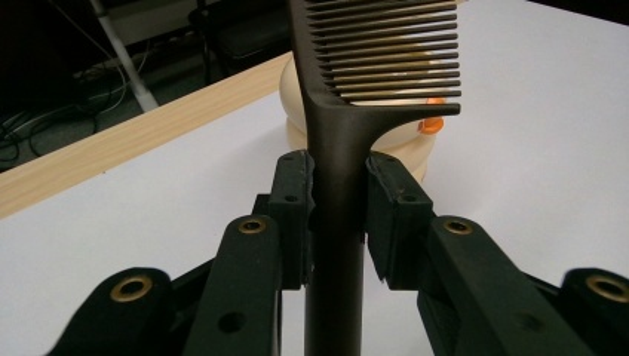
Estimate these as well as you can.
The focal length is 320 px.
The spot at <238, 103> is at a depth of 381 mm.
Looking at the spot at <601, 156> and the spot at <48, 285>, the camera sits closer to the spot at <48, 285>.
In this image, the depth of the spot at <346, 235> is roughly 100 mm.
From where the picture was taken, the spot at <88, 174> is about 315 mm away.
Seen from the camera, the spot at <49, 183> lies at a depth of 310 mm.
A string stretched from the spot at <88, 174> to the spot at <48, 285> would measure 134 mm.
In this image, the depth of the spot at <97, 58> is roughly 1593 mm.
